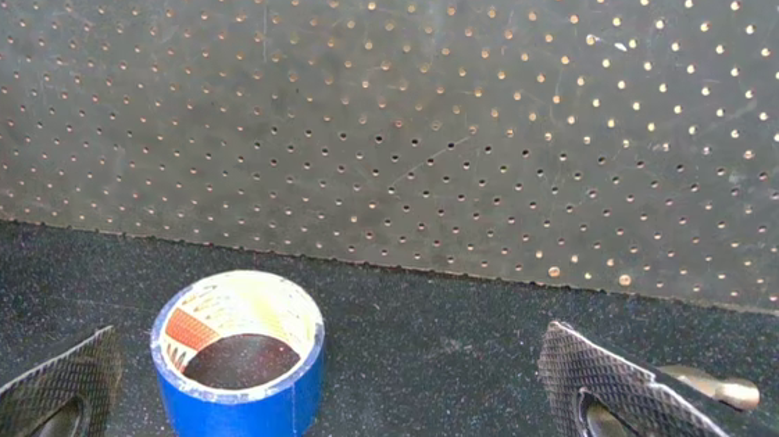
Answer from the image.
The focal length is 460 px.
lateral correction for the pegboard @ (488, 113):
right
camera range to the tape roll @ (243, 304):
28 centimeters
side shift to align with the tape roll:
left 6 centimeters
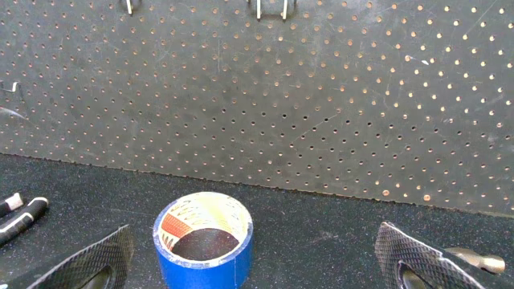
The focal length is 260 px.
lateral correction for the tape roll:
left
camera range to the tape roll:
29 centimeters
side shift to align with the pegboard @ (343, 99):
right 10 centimeters
